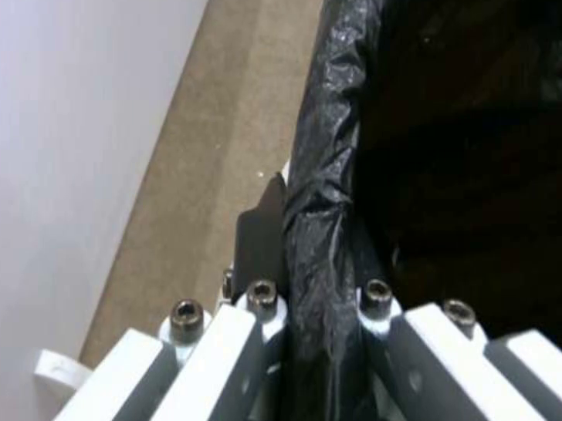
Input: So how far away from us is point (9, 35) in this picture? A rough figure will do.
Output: 35cm
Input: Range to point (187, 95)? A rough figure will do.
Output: 80cm
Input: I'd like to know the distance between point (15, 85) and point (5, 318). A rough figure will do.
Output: 18cm
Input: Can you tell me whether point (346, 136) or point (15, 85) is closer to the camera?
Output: Point (346, 136)
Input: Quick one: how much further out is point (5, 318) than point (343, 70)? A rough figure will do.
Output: 26cm
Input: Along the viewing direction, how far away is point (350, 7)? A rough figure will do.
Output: 13cm
